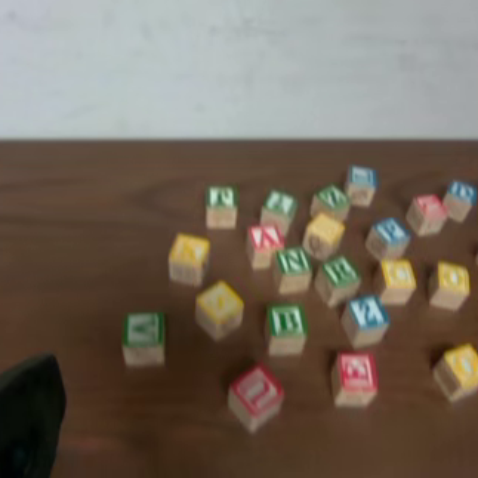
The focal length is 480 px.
The distance from the fingertips to the bare-wood cube at (x=426, y=216) is 44.7 cm.
The distance from the fingertips to the yellow cube at (x=190, y=247) is 35.5 cm.
